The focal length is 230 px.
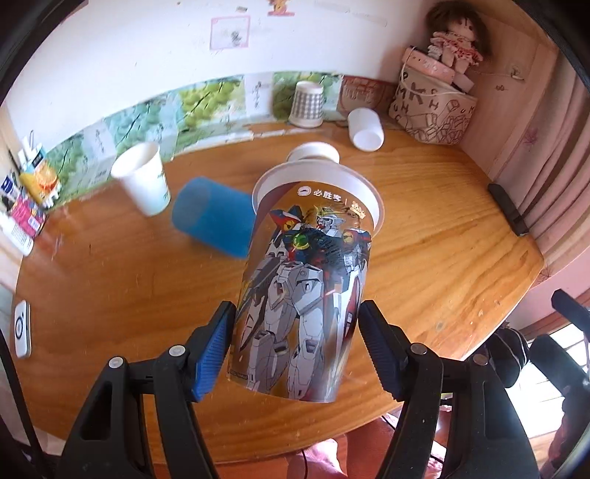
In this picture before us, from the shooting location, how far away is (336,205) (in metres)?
0.106

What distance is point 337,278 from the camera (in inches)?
3.75

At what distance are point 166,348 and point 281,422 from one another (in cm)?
13.2

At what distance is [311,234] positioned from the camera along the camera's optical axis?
100mm

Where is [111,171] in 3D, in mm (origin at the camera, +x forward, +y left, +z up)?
(201, 229, 94)

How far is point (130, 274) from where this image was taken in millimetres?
222

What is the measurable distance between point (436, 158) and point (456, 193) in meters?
0.110

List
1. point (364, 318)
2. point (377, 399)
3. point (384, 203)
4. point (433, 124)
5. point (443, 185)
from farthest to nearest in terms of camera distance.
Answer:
point (433, 124) > point (443, 185) > point (384, 203) > point (377, 399) > point (364, 318)

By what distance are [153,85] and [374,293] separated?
50.4 centimetres

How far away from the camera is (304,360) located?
3.20 inches

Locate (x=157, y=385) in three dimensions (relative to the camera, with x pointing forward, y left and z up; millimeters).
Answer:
(50, 42, -43)

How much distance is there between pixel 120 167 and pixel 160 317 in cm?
19.6

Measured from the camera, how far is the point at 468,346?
19.8cm

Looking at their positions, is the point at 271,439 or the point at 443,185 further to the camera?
the point at 443,185

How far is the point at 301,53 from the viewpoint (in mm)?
327

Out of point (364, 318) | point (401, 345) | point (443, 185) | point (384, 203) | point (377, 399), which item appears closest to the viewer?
point (401, 345)

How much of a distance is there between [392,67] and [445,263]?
475mm

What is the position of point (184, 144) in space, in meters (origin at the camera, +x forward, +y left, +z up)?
(0.361, 0.210, 0.192)

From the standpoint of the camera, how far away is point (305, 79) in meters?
0.378

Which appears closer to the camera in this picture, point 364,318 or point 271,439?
point 364,318

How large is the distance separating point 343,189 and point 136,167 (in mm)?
275

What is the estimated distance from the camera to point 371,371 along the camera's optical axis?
0.187 m

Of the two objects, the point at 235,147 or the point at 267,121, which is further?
the point at 267,121
